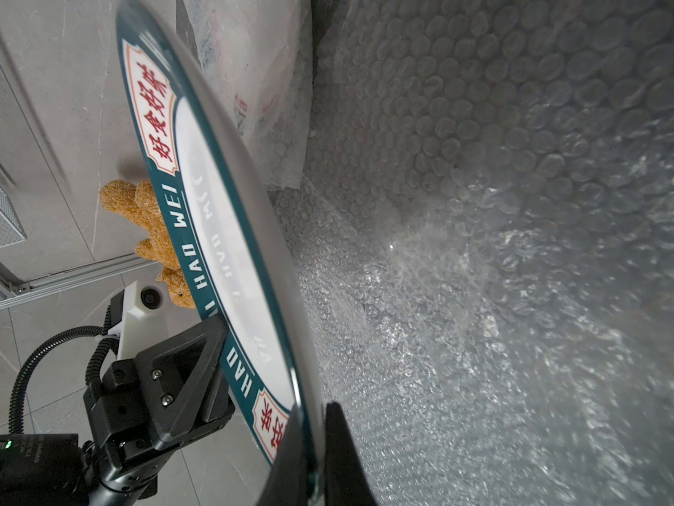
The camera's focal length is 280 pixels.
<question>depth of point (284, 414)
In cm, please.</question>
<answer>Somewhere near 14.3 centimetres.</answer>
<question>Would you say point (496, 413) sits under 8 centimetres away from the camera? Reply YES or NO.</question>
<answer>NO</answer>
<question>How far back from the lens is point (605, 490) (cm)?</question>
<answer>The depth is 15.2 centimetres.</answer>
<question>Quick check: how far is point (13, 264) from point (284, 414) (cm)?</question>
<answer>Somewhere around 90.4 centimetres.</answer>
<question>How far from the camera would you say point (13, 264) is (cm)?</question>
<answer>About 64.2 centimetres.</answer>
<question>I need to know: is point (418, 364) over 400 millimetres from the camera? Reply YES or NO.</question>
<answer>NO</answer>
